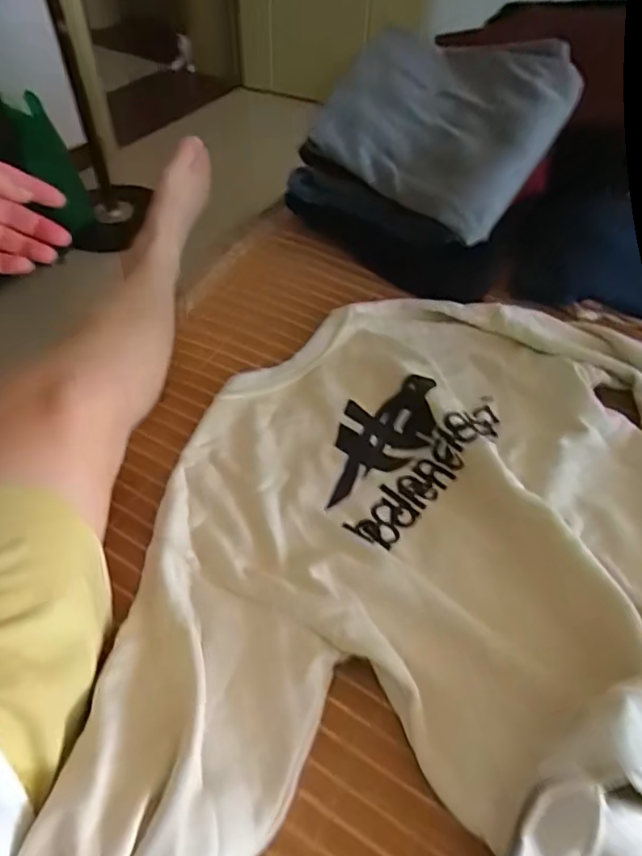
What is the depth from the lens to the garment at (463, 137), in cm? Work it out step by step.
Opposite edges: (557, 40), (436, 222)
True size across the view ≈ 27.2 cm
Size in the image = √((557 − 436)² + (222 − 40)²) = 219 px
Focal length ≈ 560 px
Distance from the camera = focal length × true size / size in the image = 560 × 27.2 / 219 = 69.6 cm
